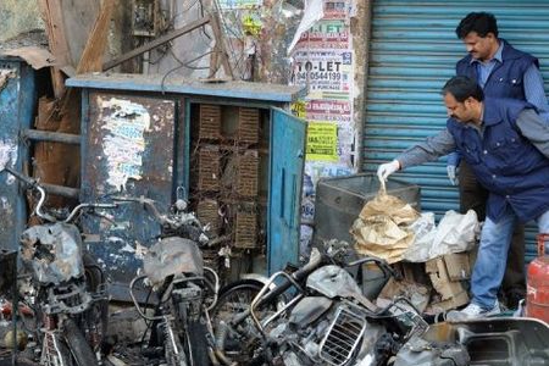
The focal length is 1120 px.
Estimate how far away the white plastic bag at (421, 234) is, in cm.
856.2
